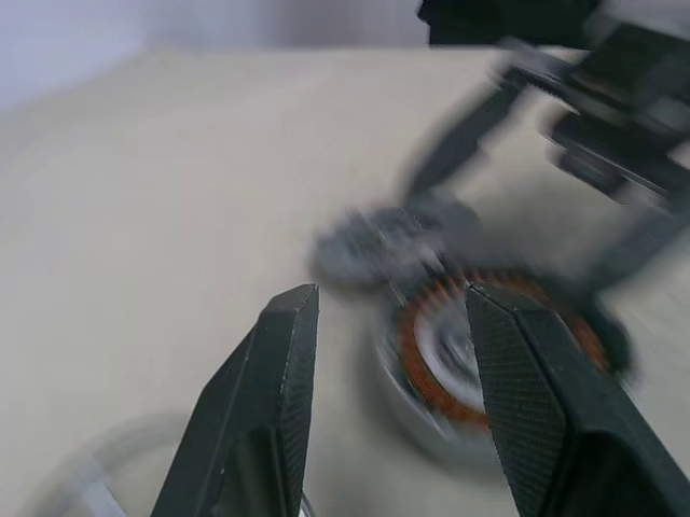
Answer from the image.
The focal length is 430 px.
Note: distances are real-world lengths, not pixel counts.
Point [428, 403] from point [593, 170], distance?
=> roughly 112 millimeters
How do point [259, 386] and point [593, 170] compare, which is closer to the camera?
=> point [259, 386]
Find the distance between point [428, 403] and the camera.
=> roughly 143 millimeters
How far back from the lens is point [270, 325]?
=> roughly 75 millimeters
